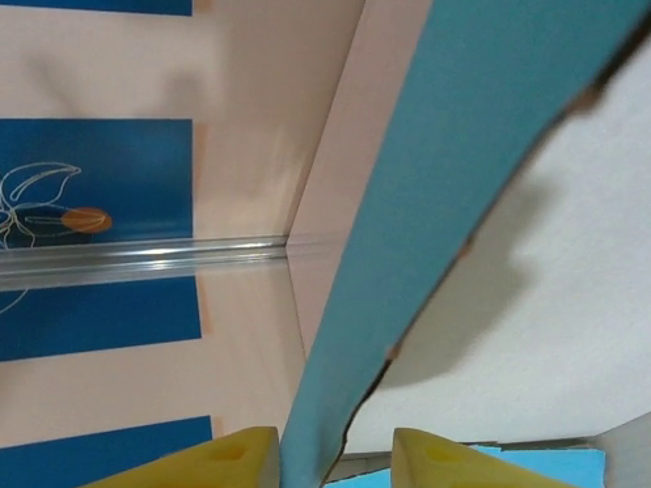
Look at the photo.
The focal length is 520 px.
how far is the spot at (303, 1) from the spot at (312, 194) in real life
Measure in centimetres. approximately 21.5 cm
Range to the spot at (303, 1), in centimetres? approximately 44.2 cm
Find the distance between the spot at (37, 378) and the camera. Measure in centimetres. approximately 64.7 cm
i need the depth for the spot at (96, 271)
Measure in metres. approximately 0.719 m
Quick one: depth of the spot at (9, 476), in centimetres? approximately 58.7 cm
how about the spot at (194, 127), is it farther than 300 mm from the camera yes
